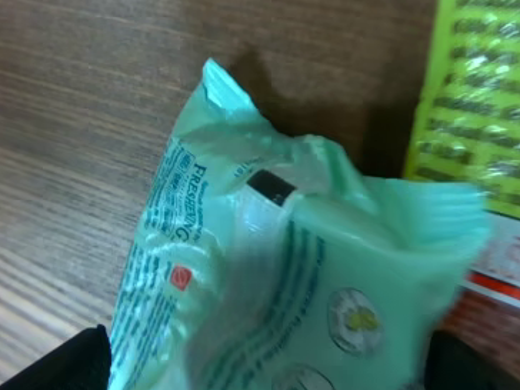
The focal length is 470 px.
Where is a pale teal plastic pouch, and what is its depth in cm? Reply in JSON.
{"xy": [297, 262], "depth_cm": 8.6}
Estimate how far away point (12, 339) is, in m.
0.171
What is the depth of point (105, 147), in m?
0.143
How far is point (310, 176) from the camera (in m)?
0.090
